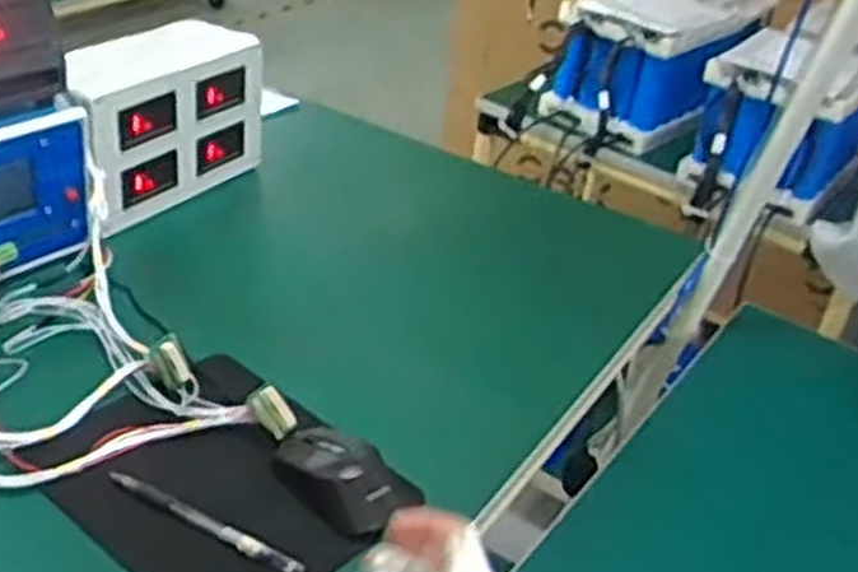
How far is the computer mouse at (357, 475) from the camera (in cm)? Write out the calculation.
Opposite edges: (293, 431), (388, 522)
Real size ≈ 9.5 cm
Size in pixels = √((388 - 293)² + (522 - 431)²) = 132 px
Focal length ≈ 1020 px
Distance from the camera = focal length × real size / size in pixels = 1020 × 9.5 / 132 = 73.4 cm
